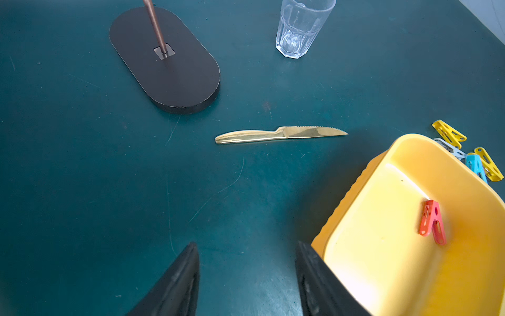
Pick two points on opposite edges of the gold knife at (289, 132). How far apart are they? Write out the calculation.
True size ≈ 20.4 cm
Edges: (215, 137), (339, 129)
Size in the image = √((339 − 215)² + (137 − 129)²) = 124 px
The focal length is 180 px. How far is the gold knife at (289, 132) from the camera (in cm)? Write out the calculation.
Depth = focal length × true size / size in the image = 180 × 20.4 / 124 = 29.6 cm
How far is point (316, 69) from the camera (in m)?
0.341
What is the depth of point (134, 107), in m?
0.264
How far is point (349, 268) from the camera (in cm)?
22.3
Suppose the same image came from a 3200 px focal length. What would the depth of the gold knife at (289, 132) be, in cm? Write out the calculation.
Depth = focal length × true size / size in the image = 3200 × 20.4 / 124 = 526.5 cm
